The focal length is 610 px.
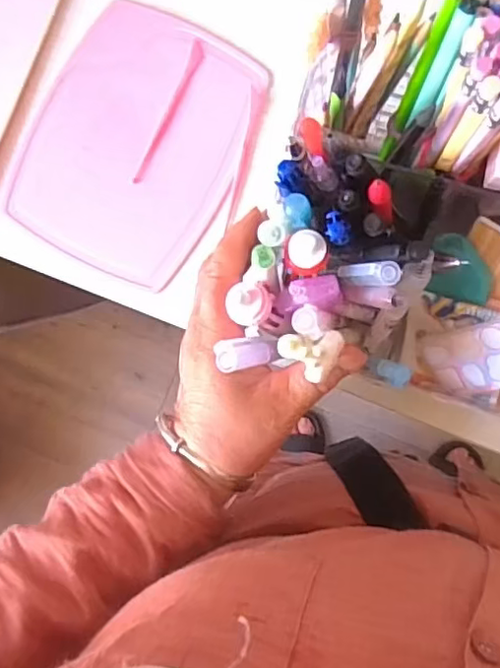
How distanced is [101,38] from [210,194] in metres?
0.13

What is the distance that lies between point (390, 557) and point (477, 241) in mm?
170

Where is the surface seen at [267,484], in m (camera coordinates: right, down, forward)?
(0.013, 0.105, 0.427)

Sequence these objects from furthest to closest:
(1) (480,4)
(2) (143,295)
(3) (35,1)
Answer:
(3) (35,1) → (2) (143,295) → (1) (480,4)

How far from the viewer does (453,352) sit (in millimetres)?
338

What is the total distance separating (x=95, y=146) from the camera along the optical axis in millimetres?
420

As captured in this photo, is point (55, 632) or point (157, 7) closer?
point (55, 632)

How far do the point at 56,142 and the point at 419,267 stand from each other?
0.28m

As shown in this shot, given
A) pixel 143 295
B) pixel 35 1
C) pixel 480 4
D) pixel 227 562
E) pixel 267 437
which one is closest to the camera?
pixel 480 4

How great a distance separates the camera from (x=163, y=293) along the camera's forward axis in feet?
1.36

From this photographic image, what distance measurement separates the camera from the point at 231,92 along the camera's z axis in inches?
16.11

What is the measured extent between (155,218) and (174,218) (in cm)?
1.4

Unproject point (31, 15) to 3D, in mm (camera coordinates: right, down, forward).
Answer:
(-165, -242, 475)

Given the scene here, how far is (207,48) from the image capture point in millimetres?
416

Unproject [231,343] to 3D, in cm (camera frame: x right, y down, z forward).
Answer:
(-0.8, 0.4, 28.2)

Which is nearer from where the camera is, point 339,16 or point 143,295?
point 339,16

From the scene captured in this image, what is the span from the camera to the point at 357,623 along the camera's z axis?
22.2 centimetres

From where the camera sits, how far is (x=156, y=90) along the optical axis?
1.372ft

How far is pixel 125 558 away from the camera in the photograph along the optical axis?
0.29 meters

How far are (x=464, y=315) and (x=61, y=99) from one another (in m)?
0.30

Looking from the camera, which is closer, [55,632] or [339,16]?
[339,16]

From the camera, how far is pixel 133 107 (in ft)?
1.37
